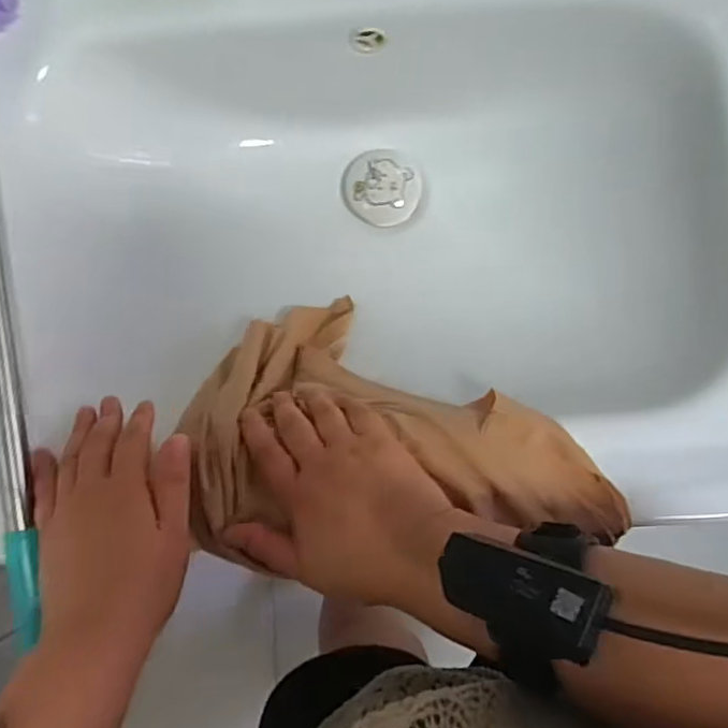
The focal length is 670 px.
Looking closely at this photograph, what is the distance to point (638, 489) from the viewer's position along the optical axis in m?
0.509

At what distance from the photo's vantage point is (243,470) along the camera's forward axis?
1.420 ft

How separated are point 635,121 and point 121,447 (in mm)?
432

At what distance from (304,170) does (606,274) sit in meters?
0.268

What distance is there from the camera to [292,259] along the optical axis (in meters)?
0.590

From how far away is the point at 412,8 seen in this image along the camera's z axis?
20.58 inches

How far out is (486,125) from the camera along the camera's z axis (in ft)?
1.841

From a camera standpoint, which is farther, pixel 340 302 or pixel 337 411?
pixel 340 302

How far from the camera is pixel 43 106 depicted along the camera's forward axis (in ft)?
1.562

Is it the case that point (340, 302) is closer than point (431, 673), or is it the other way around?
point (431, 673)

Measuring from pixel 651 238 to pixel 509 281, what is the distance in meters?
0.127

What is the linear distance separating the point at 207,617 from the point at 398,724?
2.079ft

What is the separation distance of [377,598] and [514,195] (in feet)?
1.149

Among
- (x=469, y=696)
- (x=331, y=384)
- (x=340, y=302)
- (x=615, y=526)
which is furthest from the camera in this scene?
(x=340, y=302)

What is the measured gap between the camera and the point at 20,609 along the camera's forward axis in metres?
0.430

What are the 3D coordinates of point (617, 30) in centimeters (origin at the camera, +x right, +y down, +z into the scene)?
(19.7, -25.9, 48.8)

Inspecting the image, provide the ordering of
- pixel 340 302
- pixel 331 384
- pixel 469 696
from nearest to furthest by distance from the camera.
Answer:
pixel 469 696 → pixel 331 384 → pixel 340 302

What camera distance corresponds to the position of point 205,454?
0.441 meters

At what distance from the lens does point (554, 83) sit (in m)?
0.525

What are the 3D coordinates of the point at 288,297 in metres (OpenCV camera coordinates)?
(-0.065, -0.059, 0.593)

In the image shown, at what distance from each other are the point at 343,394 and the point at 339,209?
20.0 centimetres

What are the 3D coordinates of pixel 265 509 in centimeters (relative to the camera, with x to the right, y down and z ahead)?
(-5.9, 8.8, 42.6)

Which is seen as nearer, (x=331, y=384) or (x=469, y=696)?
(x=469, y=696)
